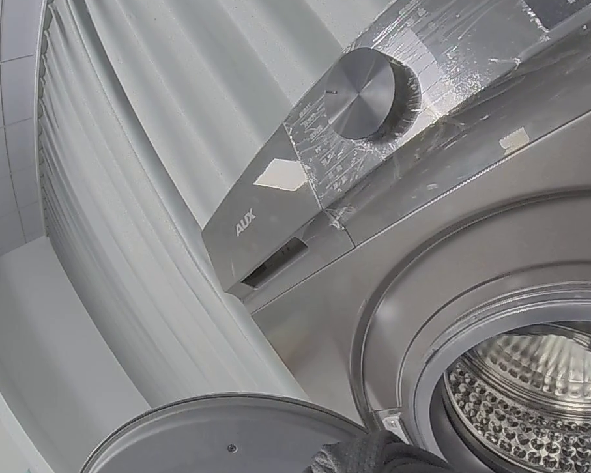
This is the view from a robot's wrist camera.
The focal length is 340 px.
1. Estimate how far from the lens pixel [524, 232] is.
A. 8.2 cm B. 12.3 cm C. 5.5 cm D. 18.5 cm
D.
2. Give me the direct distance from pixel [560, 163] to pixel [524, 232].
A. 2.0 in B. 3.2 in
A.
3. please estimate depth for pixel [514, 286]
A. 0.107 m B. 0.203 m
B.
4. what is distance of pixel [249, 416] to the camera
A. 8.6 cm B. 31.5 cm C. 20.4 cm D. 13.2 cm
B.
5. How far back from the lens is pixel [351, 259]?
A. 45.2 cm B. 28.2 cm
B.
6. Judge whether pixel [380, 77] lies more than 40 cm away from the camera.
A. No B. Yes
A.
